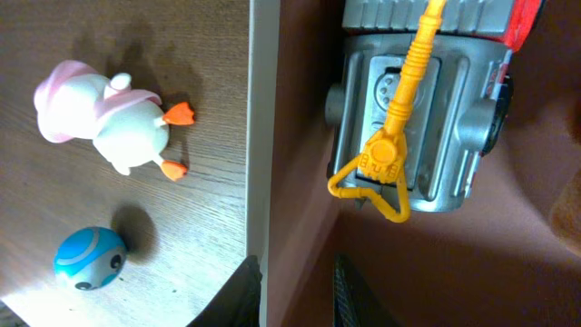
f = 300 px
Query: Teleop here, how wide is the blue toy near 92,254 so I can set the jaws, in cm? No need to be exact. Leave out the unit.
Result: 6
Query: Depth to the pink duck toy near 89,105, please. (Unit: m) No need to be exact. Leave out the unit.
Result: 0.22
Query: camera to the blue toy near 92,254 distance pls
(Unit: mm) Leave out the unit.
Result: 265
